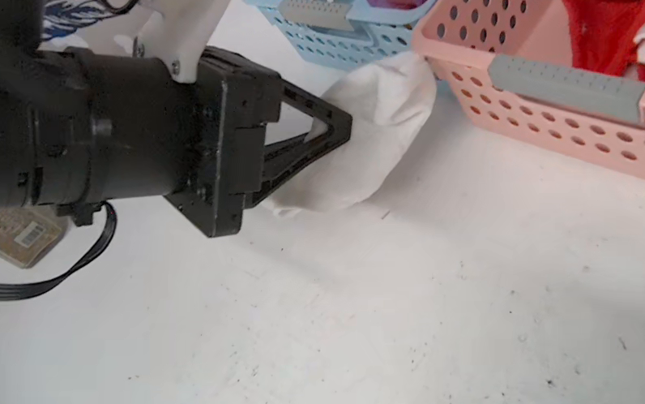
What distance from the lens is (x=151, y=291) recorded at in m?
0.454

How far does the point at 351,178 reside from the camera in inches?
12.38

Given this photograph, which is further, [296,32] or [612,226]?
[296,32]

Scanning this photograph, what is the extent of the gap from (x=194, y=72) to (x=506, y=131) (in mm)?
194

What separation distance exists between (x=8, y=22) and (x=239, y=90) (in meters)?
0.075

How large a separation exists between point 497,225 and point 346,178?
0.308ft

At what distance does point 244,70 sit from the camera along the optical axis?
0.755ft

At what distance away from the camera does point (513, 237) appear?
12.01 inches

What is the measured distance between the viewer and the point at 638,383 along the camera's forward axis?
0.764 feet

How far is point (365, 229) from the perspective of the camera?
1.209 ft

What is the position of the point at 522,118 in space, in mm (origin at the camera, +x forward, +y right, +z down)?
(307, 120, -47)

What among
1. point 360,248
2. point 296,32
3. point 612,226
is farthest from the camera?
point 296,32

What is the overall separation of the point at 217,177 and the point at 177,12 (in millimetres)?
68

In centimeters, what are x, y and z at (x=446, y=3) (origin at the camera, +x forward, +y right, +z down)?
(32.1, 7.7, -11.4)

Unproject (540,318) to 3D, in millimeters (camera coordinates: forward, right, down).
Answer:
(273, 115, 56)

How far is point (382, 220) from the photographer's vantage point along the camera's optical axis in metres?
0.365

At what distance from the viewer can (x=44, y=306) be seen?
0.521m

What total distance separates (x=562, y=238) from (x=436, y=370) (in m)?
0.097

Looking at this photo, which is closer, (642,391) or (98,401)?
(642,391)

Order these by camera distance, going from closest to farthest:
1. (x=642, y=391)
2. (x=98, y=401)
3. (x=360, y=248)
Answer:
1. (x=642, y=391)
2. (x=360, y=248)
3. (x=98, y=401)

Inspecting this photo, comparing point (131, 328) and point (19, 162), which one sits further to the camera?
point (131, 328)

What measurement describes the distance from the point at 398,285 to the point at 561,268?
0.320 ft

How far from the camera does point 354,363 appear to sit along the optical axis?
0.320 m
